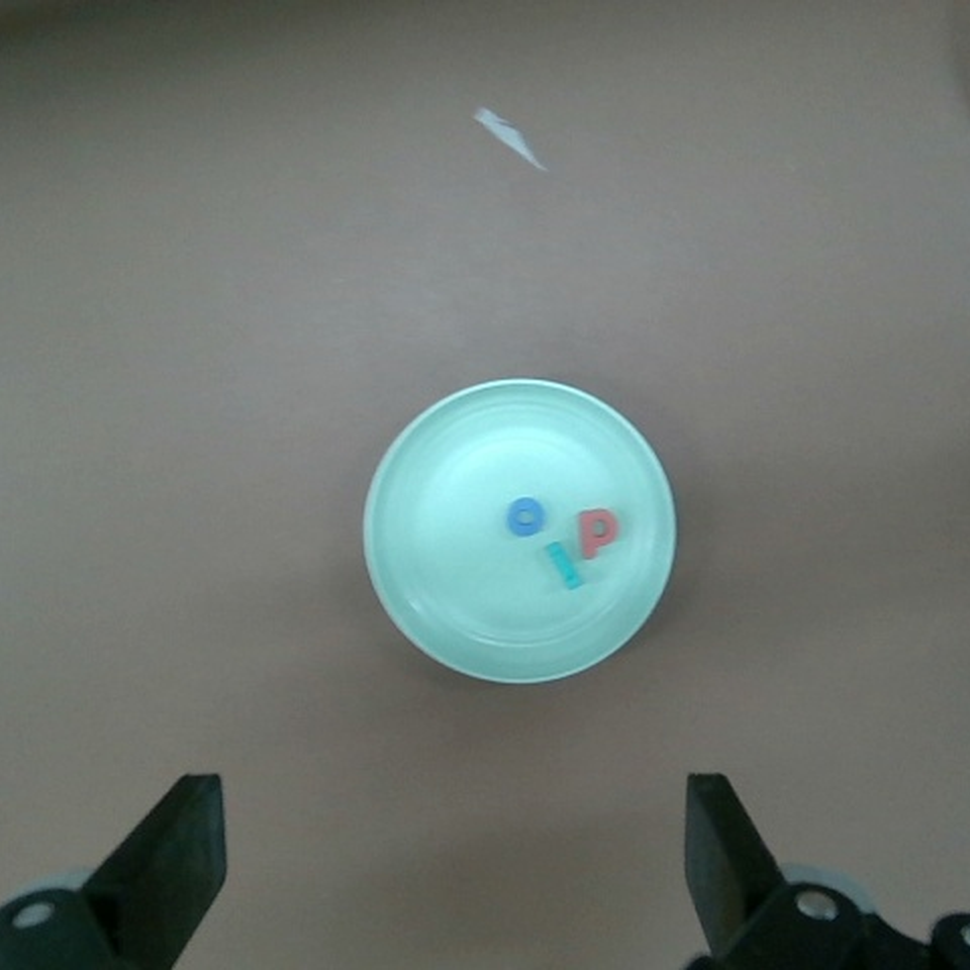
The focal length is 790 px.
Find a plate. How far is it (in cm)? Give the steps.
Pixel: (522, 516)
Endpoints: (364, 531), (673, 531)
Span in pixels = 673 − 364 = 309 px
Real span ≈ 19.8 cm
Depth = focal length × real span / span in pixels = 790 × 19.8 / 309 = 50.6 cm
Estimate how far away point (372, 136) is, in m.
0.497
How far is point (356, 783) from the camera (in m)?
0.546
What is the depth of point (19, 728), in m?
0.538
